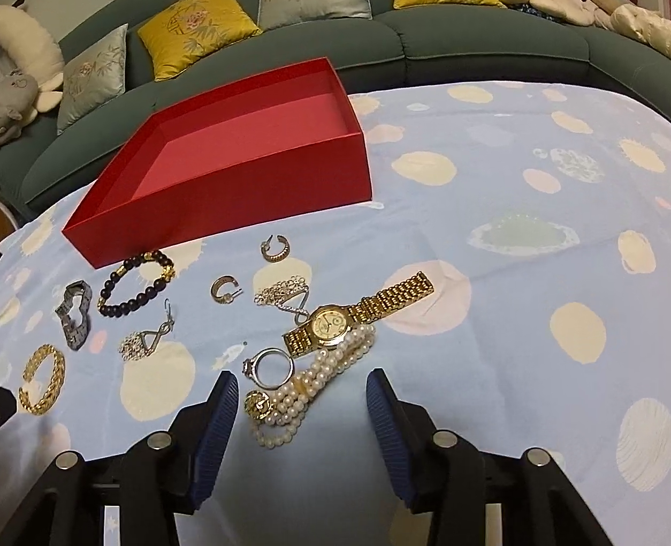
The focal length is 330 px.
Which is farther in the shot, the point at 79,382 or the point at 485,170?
the point at 485,170

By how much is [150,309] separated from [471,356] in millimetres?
190

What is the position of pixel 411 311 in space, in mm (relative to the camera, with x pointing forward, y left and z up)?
(155, -37, -18)

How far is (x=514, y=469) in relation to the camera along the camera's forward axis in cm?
6.8

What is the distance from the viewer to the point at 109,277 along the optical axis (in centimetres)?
21.5

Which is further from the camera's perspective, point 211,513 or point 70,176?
point 70,176

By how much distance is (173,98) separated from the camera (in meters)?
0.759

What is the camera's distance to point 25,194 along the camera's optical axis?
31.68 inches

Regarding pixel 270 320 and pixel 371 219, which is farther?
pixel 371 219

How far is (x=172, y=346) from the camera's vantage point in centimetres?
16.7

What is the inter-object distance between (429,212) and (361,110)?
17.4cm

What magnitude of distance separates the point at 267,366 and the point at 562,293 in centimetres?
15.6

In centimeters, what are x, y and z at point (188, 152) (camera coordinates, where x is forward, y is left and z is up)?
(33.6, 16.6, 14.2)

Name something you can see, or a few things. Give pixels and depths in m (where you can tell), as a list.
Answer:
- silver ring [273, 369]
- cloth [567, 264]: 0.152 m
- gold watch [342, 321]: 0.157 m
- empty red box [246, 157]
- pearl bracelet [315, 388]

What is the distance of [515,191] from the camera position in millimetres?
197

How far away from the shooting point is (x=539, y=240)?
167 mm

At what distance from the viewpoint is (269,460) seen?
12.0cm

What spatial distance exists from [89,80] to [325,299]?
1452 millimetres
